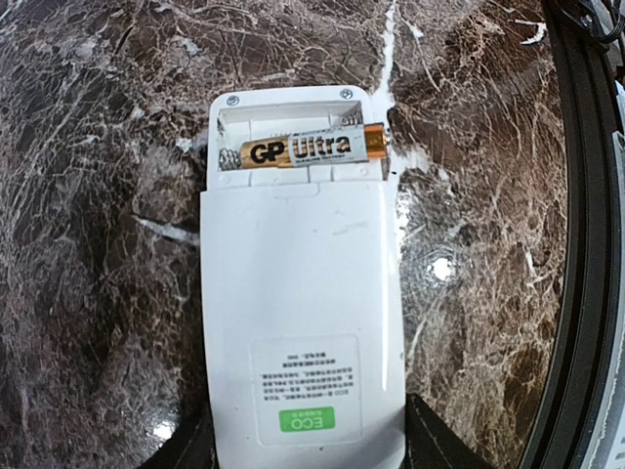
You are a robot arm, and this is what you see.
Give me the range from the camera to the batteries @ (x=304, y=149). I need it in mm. The batteries @ (x=304, y=149) appears at a camera distance of 94 mm.
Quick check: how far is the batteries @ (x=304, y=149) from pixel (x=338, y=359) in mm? In the real scene, the batteries @ (x=304, y=149) and pixel (x=338, y=359) are separated by 58 mm, point to point.
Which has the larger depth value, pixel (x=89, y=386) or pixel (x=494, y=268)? For pixel (x=89, y=386) versus pixel (x=494, y=268), the deeper object is pixel (x=494, y=268).
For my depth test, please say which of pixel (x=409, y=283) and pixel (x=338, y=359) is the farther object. Between pixel (x=409, y=283) and pixel (x=338, y=359), the greater distance from the camera belongs to pixel (x=409, y=283).
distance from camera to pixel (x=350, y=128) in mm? Pixel (x=350, y=128) lies at roughly 93 mm from the camera.
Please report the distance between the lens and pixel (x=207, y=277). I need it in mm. From the lens, pixel (x=207, y=277) is about 87 mm away.
